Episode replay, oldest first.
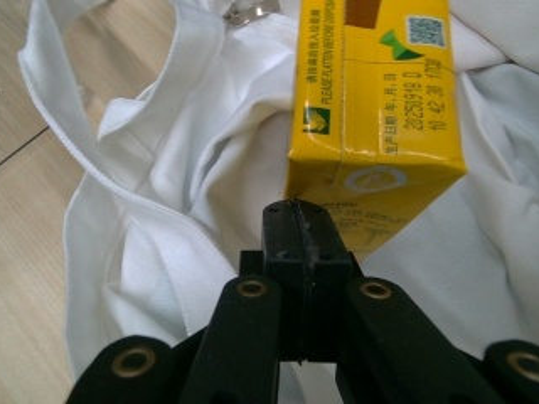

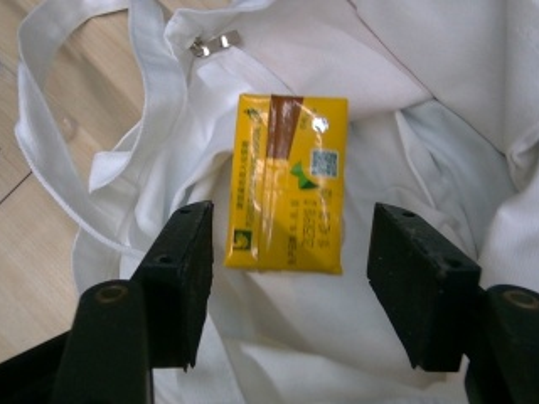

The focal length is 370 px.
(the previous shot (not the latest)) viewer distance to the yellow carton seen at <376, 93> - 3.4 inches
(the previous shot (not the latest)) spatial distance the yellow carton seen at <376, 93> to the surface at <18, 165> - 7.8 inches
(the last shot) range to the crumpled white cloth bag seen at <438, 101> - 8.6 inches
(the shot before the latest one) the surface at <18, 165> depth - 7.7 inches
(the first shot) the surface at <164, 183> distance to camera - 6.4 inches
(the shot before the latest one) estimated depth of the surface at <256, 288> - 2.8 inches
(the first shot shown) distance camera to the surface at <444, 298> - 6.8 inches
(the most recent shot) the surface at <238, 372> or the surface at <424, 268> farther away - The surface at <238, 372>
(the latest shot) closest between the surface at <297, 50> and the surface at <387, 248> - The surface at <387, 248>
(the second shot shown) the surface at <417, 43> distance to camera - 8.0 inches
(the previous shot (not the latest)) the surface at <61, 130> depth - 5.3 inches
